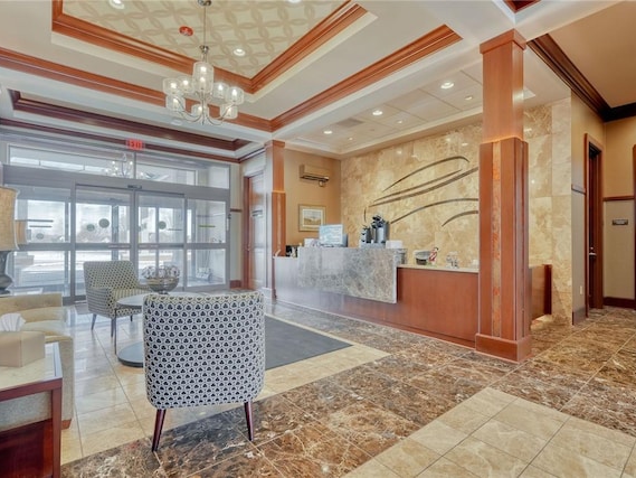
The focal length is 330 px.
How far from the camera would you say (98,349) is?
3524 millimetres

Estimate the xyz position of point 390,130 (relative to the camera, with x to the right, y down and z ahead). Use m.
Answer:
(1.39, -2.09, 6.45)

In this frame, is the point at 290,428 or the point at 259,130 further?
the point at 259,130

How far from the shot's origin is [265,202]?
7067mm

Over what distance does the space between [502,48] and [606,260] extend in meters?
4.62

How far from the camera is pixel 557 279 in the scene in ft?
16.0

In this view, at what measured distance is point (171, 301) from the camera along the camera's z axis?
1764mm

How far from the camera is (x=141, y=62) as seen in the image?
4.15 m

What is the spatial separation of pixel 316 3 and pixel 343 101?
1630 millimetres

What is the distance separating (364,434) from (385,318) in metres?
2.73

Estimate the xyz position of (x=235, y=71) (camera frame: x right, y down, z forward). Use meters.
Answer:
(-1.19, -2.39, 4.67)

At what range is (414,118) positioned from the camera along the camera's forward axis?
578 cm

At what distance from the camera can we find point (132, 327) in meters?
4.40

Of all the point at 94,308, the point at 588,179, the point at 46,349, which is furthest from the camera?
the point at 588,179

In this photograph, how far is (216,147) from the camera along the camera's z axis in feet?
24.4

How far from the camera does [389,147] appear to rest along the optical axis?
7.17 metres

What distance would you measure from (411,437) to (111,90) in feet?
17.6

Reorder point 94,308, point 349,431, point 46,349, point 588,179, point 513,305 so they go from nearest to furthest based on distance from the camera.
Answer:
point 46,349 < point 349,431 < point 513,305 < point 94,308 < point 588,179

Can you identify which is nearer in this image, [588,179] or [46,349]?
[46,349]

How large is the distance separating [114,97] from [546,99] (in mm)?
6139

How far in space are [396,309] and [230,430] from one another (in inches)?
117

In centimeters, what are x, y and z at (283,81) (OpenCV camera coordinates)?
(-50, -223, 466)

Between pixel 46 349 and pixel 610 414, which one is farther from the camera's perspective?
pixel 610 414
